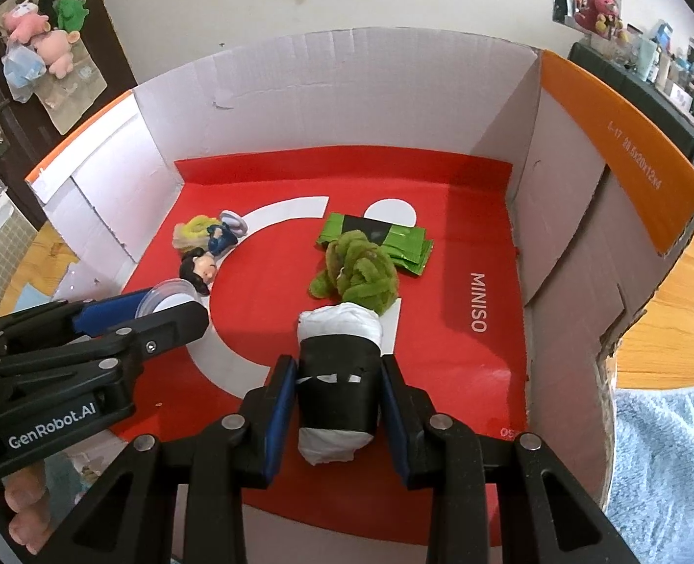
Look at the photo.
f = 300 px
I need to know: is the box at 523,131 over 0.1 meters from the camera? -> Yep.
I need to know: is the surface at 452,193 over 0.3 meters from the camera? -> Nope.
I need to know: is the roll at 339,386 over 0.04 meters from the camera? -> Yep.
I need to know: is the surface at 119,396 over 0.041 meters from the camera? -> Yep.
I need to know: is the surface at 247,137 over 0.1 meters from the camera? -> Yep.
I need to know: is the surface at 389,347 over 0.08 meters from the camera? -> Yep.
